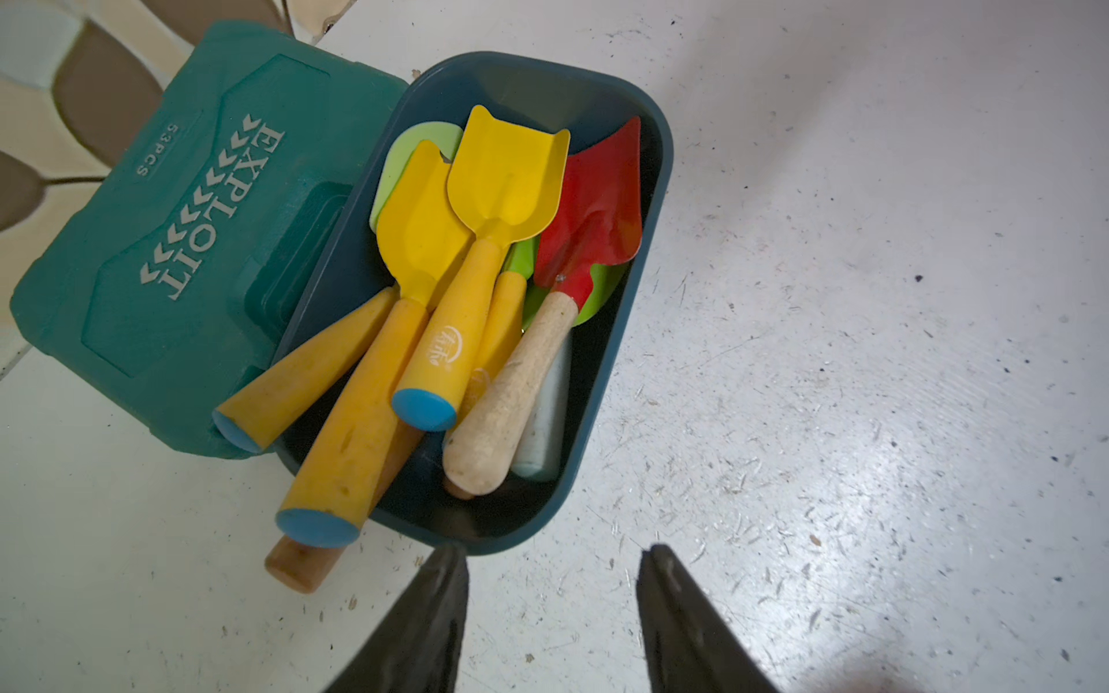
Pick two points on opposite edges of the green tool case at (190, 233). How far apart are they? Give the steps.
Real span: about 24.4 cm
Opposite edges: (117, 403), (278, 33)
Span in the image = sqrt((278 - 117)^2 + (403 - 33)^2) = 404 px
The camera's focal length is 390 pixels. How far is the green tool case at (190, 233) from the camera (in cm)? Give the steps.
Depth = focal length * real span / span in the image = 390 * 24.4 / 404 = 23.6 cm
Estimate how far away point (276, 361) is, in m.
0.20
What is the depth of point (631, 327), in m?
0.25
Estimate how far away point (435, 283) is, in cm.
20.2
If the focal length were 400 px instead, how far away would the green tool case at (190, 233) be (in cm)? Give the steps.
Depth = focal length * real span / span in the image = 400 * 24.4 / 404 = 24.2 cm
